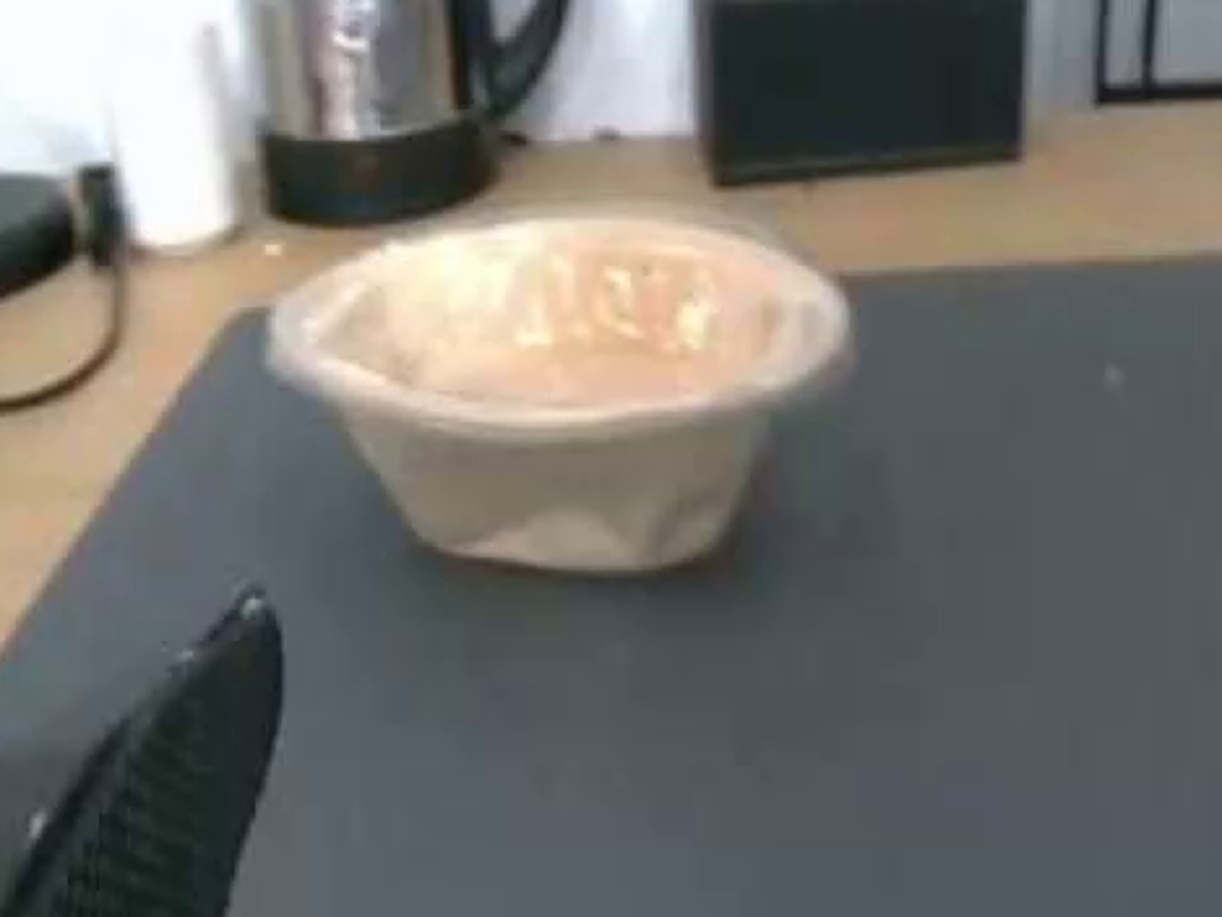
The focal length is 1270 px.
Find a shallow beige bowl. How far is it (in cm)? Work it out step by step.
Pixel: (629, 352)
Opposite edges: (558, 212), (558, 569)
Size in the image = 569 - 212 = 357 px
Physical size ≈ 13.1 cm
Depth = focal length · physical size / size in the image = 1270 · 13.1 / 357 = 46.6 cm
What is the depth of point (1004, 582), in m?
0.428
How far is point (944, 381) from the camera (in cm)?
55.1
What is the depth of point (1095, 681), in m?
0.384
